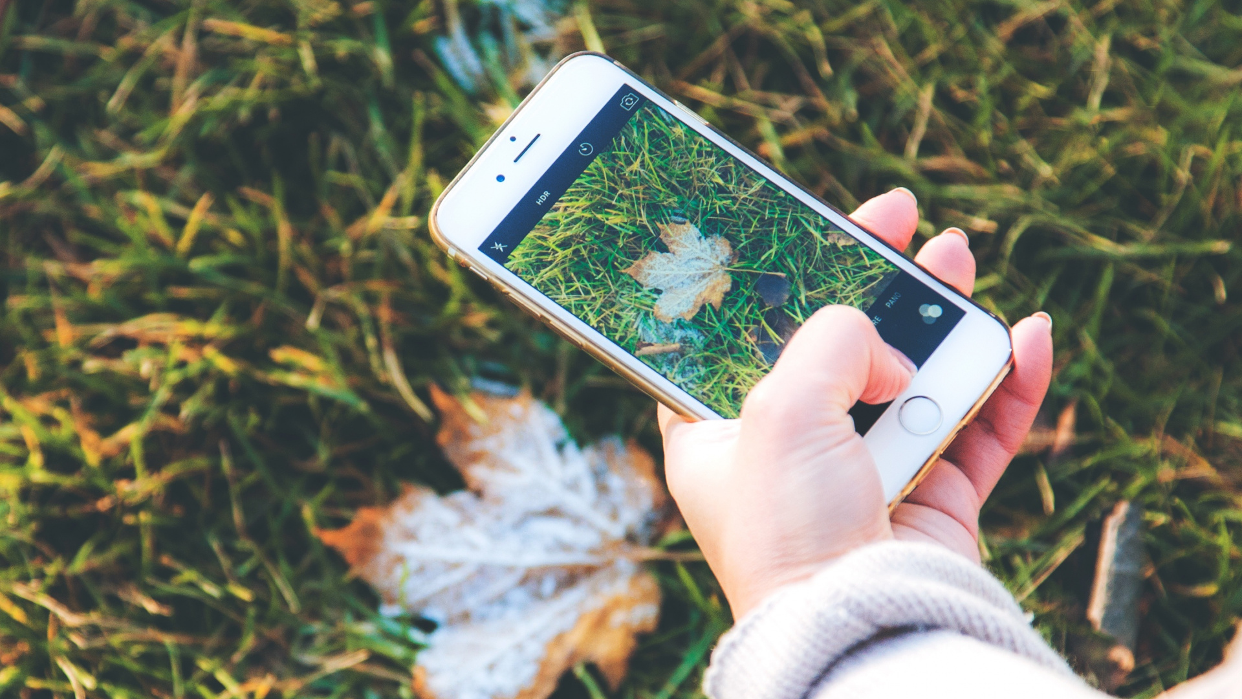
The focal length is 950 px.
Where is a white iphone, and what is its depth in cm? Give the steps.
Location: (703, 263)
Opposite edges: (480, 153), (986, 397)
Apparent size = sqrt((986 - 480)^2 + (397 - 153)^2) = 562 px
True size ≈ 13.8 cm
Distance = focal length * true size / apparent size = 950 * 13.8 / 562 = 23.3 cm
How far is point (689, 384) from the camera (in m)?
0.229
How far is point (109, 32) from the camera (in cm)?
30.8
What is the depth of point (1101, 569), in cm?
25.6
